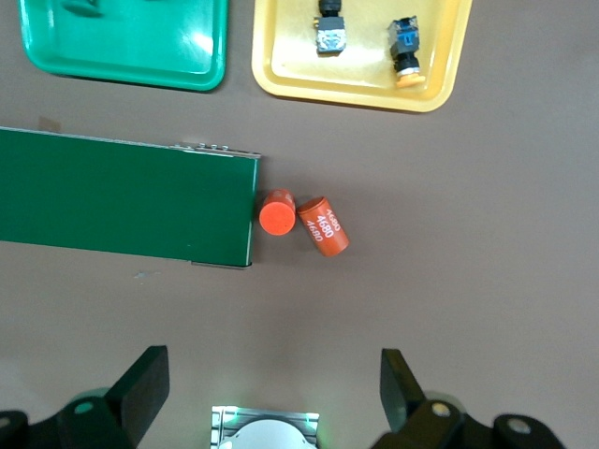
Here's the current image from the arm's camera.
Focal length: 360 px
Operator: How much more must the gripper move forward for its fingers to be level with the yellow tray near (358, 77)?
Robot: ~35.7 centimeters
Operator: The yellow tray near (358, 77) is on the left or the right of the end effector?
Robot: right
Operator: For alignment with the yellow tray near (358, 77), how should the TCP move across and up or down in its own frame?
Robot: right 9.2 centimeters, up 22.4 centimeters
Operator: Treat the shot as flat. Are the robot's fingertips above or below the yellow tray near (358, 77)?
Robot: below
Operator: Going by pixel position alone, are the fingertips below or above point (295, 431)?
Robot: above
